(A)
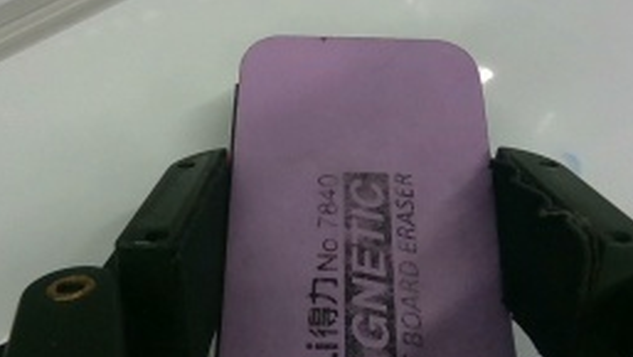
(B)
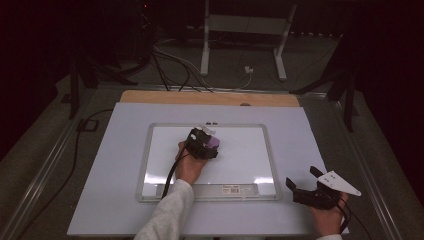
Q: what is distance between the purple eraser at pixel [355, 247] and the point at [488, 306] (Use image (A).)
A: 0.9 inches
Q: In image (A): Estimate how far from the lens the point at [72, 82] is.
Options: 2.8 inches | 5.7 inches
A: 5.7 inches
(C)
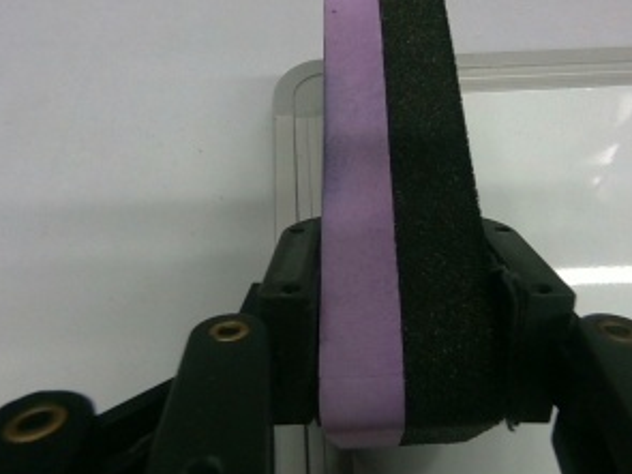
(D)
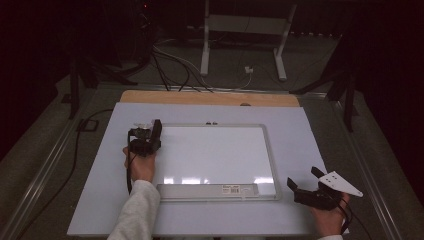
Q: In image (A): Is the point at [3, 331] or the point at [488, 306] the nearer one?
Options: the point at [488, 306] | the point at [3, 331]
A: the point at [488, 306]
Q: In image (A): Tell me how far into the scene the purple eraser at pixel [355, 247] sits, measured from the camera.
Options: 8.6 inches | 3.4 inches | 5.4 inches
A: 3.4 inches
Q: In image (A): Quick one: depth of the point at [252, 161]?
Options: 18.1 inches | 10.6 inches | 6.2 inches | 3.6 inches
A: 3.6 inches
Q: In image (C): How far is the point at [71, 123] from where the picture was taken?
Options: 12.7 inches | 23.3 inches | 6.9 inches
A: 6.9 inches
